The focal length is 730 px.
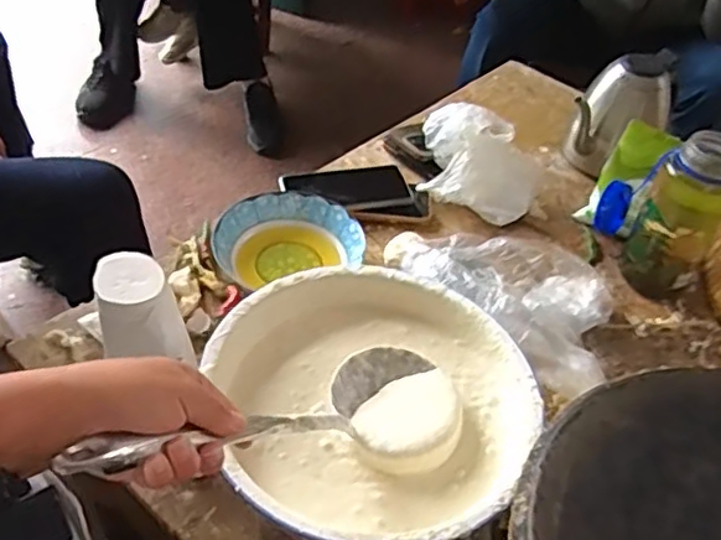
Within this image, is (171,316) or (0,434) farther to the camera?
(171,316)

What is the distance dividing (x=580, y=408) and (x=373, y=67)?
1.69m

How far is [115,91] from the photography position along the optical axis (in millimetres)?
1811

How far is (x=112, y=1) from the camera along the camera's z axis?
1660mm

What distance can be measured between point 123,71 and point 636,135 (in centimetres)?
131.3

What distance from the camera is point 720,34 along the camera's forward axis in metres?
1.32

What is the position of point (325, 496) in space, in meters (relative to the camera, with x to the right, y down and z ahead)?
(-0.029, 0.184, 0.598)

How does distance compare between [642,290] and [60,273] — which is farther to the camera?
[60,273]

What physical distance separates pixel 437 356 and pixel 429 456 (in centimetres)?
12.2

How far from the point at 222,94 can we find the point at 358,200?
1.06 metres

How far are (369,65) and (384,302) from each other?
152.9 cm

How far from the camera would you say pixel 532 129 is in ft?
3.75

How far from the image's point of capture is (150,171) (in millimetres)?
1697

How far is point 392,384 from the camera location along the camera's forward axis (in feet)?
2.22

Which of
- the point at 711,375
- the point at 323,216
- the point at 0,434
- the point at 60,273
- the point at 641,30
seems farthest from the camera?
the point at 641,30

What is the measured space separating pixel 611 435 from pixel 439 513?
150 millimetres

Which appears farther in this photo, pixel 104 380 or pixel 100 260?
pixel 100 260

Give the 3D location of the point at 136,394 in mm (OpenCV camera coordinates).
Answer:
(-126, 70, 414)

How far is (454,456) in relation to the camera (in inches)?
24.88

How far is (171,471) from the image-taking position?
1.388 ft

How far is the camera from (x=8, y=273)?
1403 millimetres

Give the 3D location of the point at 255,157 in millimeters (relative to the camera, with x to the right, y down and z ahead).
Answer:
(-246, -263, 1724)

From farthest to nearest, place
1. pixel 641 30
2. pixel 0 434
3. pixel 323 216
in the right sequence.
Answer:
1. pixel 641 30
2. pixel 323 216
3. pixel 0 434
